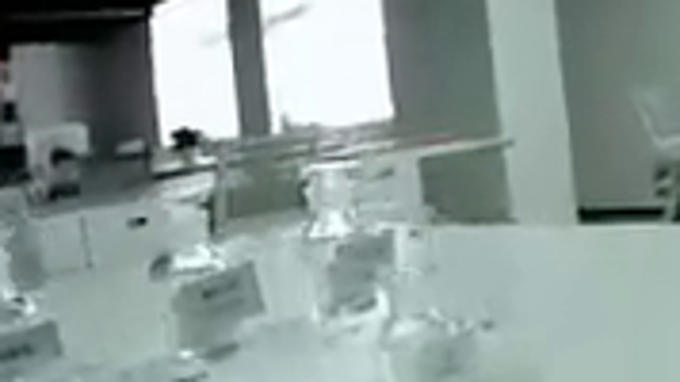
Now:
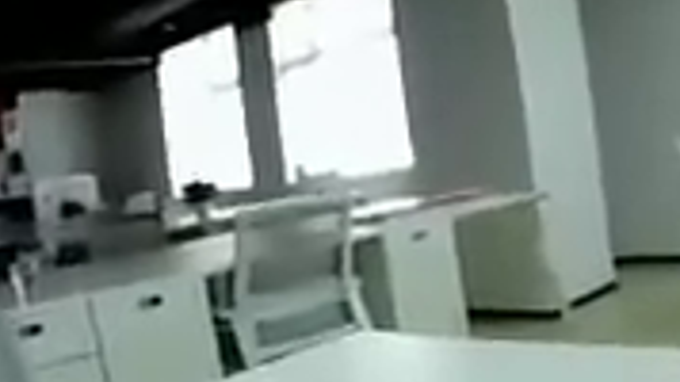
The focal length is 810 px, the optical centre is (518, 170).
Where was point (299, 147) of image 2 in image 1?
[285, 98]
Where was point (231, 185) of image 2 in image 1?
[217, 134]
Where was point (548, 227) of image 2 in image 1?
[512, 171]
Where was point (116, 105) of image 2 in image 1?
[109, 56]
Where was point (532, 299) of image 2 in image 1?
hidden
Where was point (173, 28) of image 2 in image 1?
out of view
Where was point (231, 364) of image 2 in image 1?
hidden
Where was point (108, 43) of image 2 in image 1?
out of view
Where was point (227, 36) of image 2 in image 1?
out of view
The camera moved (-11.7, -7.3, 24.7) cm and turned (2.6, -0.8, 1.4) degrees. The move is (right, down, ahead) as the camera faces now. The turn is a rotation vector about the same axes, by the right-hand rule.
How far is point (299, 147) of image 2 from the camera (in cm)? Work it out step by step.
Match in image 1: (285, 98)
Lens distortion: too large to triangulate
Estimated depth ≈ 575.3 cm
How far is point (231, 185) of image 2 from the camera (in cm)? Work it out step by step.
Match in image 1: (217, 134)
Lens distortion: too large to triangulate
Estimated depth ≈ 570.8 cm
